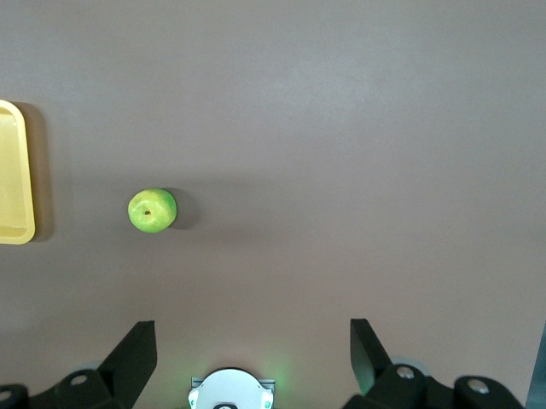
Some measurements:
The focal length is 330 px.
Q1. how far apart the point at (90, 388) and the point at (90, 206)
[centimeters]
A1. 62.1

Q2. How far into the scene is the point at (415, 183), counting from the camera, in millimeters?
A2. 634

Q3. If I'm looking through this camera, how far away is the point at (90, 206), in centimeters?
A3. 63.9

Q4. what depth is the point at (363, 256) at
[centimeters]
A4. 66.8

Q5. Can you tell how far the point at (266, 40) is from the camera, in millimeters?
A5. 571

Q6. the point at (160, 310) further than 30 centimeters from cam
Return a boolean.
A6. true

